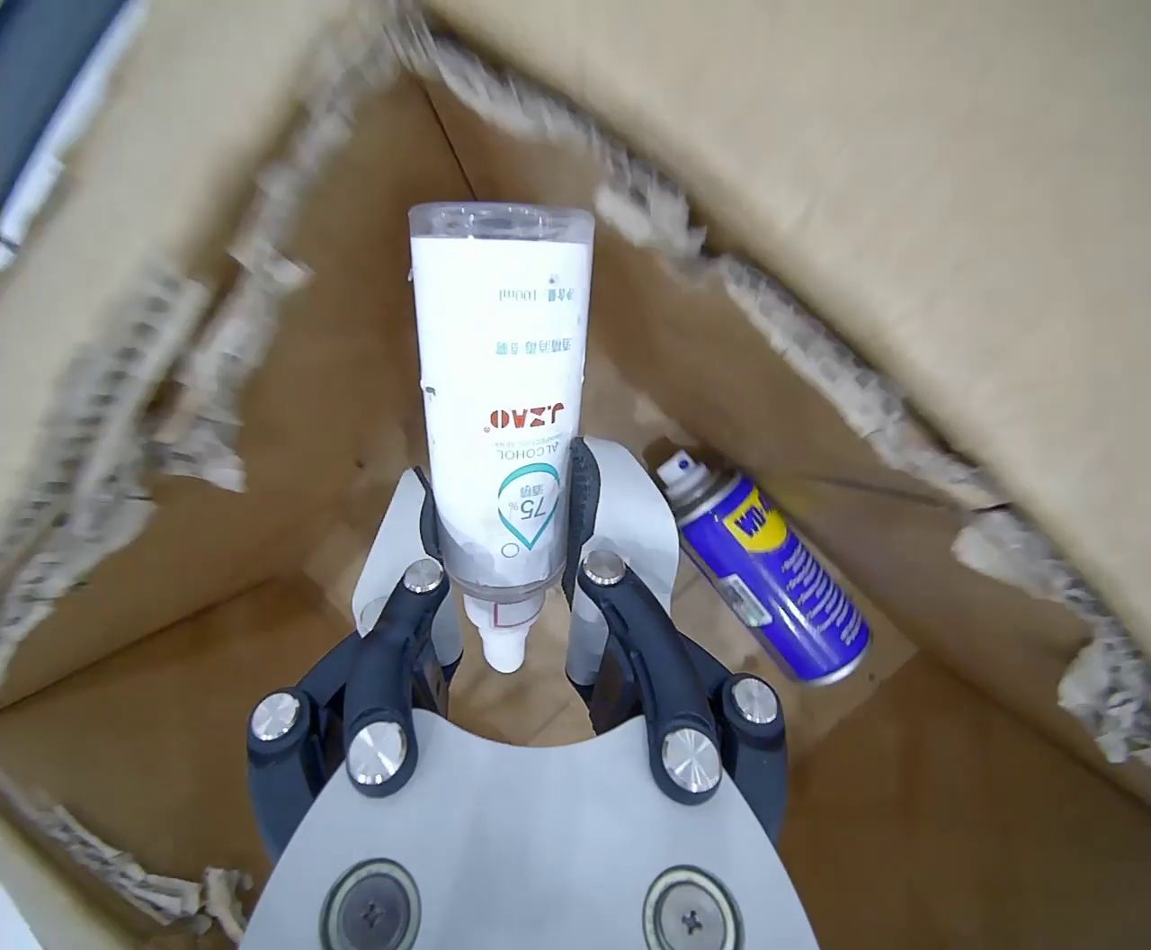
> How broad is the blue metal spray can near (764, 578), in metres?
0.044
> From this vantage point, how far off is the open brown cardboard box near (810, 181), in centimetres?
6.3
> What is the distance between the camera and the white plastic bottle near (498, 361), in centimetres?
9.0
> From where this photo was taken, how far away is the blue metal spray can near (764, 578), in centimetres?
18.0
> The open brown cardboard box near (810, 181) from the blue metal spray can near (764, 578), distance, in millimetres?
157
